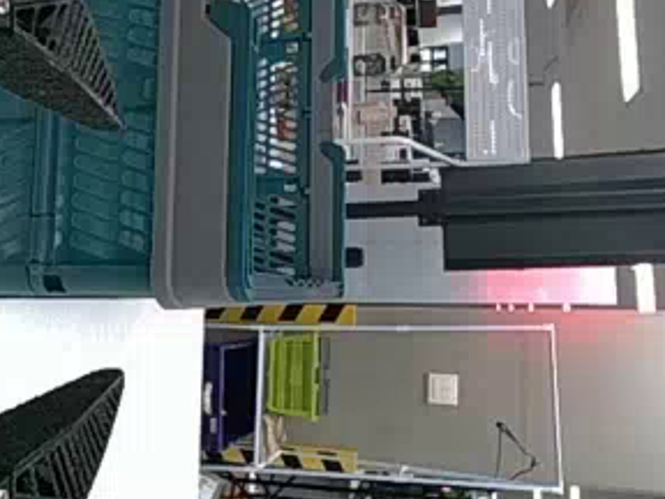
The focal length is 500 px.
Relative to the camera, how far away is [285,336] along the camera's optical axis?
79.67 inches

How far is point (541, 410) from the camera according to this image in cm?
206.1

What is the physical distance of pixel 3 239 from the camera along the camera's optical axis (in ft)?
1.07

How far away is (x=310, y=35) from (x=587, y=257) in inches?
48.26

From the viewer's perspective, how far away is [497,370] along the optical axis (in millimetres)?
2115

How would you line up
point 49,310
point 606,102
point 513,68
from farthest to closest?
point 606,102 > point 513,68 > point 49,310

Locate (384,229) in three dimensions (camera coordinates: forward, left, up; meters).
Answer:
(2.312, -0.235, 0.090)

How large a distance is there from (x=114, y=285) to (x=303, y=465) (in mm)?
2100

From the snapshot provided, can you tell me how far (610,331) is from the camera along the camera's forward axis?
2033 mm

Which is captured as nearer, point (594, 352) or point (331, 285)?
point (331, 285)

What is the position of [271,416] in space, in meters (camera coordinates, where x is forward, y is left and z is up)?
(2.012, 0.248, -0.674)

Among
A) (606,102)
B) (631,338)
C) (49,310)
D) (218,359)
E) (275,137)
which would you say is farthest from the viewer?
(606,102)

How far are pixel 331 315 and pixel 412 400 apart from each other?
0.51 meters

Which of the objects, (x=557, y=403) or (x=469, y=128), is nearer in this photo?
(x=469, y=128)

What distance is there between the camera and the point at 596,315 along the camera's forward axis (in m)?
2.05

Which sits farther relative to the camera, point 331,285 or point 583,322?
point 583,322

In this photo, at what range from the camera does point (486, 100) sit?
1653 mm

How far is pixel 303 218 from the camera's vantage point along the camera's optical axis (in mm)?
582

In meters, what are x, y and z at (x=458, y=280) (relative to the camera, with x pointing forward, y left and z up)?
(2.234, -0.553, -0.138)

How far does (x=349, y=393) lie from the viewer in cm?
223.9

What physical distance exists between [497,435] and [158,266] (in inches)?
82.60

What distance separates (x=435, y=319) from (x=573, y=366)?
1.885 ft

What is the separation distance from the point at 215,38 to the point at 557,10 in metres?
6.54
